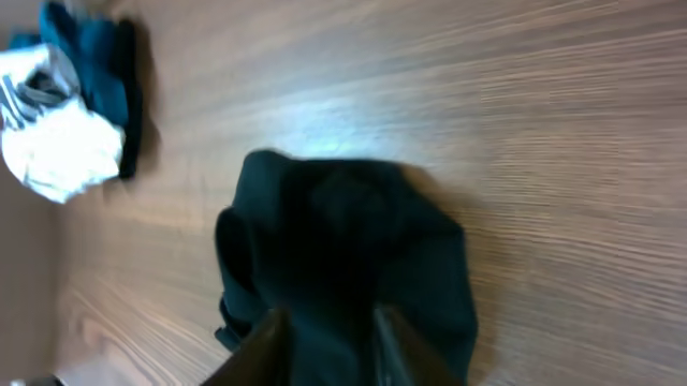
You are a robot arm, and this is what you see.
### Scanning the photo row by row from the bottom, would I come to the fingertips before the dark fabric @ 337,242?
yes

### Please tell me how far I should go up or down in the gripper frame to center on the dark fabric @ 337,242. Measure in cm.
7.3 cm down

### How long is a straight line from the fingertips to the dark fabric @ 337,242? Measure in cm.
~16.8 cm

